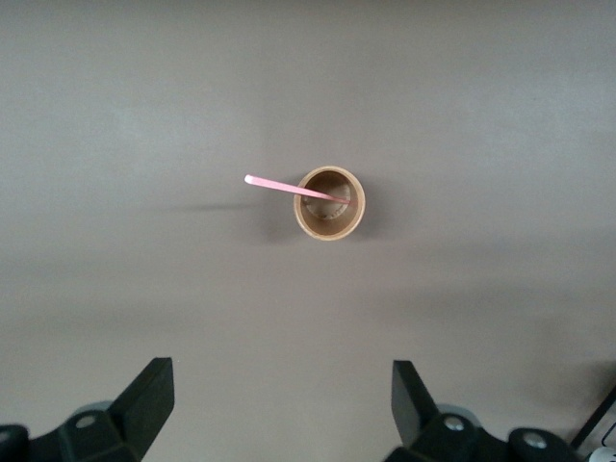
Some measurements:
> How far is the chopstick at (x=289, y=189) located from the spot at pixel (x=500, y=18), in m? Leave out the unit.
0.371
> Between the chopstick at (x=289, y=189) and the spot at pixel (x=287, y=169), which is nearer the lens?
chopstick at (x=289, y=189)
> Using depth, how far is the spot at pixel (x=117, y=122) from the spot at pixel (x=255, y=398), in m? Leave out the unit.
0.465
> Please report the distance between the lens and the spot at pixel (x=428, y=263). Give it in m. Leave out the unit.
0.547
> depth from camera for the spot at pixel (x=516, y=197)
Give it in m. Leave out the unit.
0.528
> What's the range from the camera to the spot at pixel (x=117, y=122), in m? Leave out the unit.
0.523
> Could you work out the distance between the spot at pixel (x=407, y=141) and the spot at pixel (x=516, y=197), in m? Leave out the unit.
0.177
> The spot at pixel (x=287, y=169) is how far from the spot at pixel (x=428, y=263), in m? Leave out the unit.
0.247
